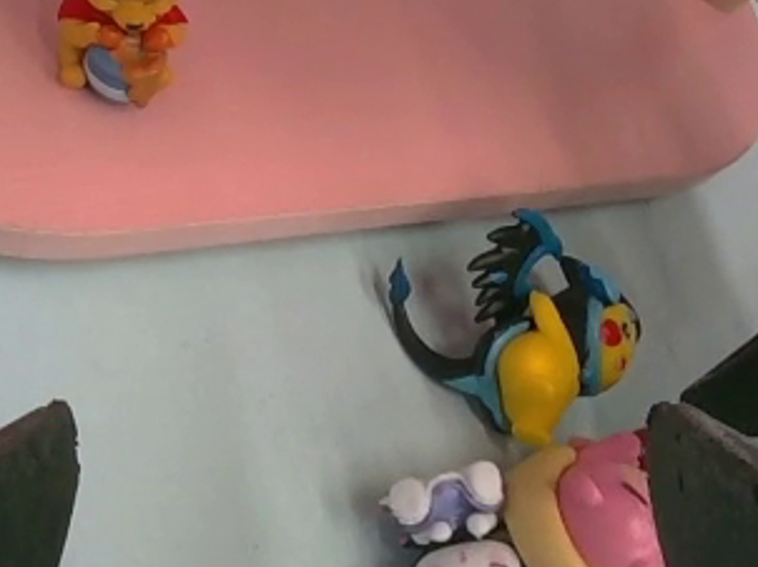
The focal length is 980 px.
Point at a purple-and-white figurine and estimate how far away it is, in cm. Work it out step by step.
Location: (440, 505)
Edges: (393, 518), (503, 493)
Span in the image = sqrt((503 - 393)^2 + (518 - 493)^2) = 113 px
Actual span ≈ 3.1 cm
Distance from the camera = focal length * actual span / span in the image = 980 * 3.1 / 113 = 26.9 cm
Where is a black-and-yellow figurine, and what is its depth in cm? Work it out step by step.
Location: (555, 347)
Edges: (445, 384), (571, 258)
Span in the image = sqrt((571 - 445)^2 + (384 - 258)^2) = 178 px
Actual span ≈ 5.6 cm
Distance from the camera = focal length * actual span / span in the image = 980 * 5.6 / 178 = 30.8 cm
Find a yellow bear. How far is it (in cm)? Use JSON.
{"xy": [121, 21], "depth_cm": 23.9}
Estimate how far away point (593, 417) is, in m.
0.33
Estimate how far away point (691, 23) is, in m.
0.40
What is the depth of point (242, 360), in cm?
28.3
